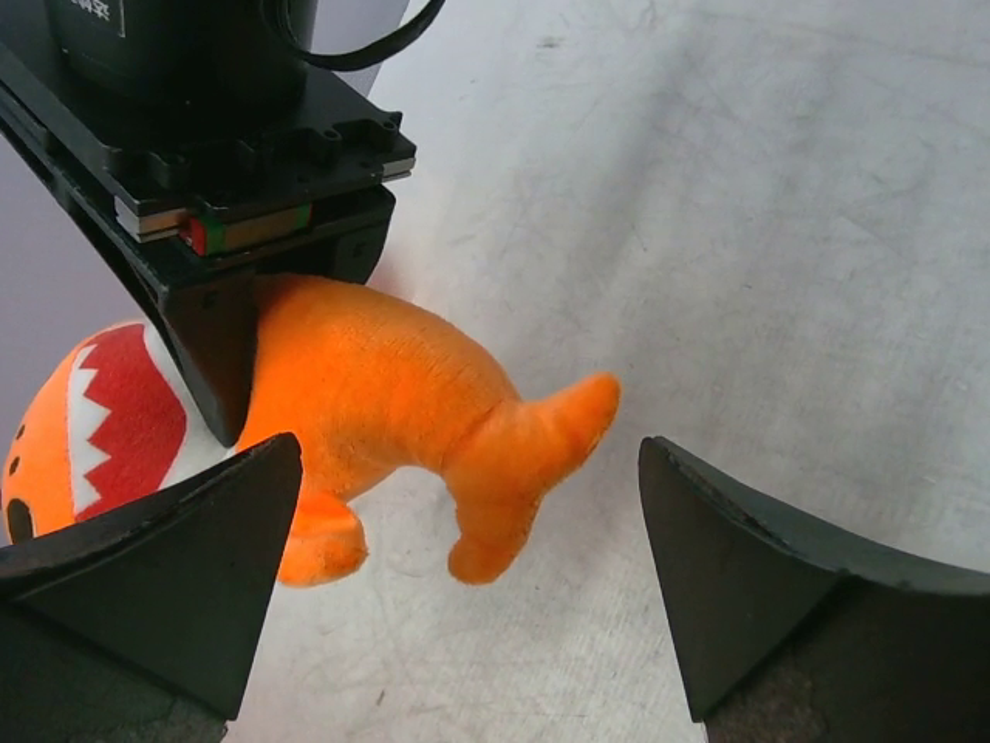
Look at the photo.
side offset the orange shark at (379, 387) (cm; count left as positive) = 2.3
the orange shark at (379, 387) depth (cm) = 15.0
